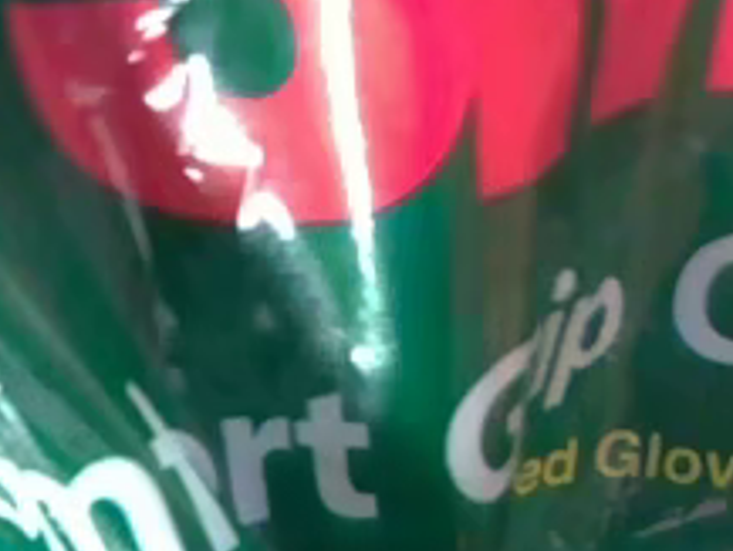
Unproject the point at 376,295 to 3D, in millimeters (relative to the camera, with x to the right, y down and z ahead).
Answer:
(1, 2, 74)

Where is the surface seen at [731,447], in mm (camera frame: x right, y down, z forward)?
(30, 14, 90)

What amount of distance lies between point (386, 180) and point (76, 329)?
2.3 centimetres

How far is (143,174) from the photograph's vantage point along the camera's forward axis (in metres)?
0.074

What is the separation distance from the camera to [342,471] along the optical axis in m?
0.077

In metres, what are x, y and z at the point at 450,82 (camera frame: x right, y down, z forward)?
(0.005, -0.012, 0.070)

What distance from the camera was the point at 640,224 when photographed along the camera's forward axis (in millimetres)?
81

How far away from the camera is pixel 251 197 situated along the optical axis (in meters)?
0.074

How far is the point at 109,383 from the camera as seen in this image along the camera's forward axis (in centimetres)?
7.5

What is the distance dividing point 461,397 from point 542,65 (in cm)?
2.3

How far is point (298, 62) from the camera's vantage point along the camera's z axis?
0.070 meters

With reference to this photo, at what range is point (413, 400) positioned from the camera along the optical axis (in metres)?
0.075

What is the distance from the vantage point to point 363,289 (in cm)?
7.4

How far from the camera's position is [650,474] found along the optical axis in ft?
0.297
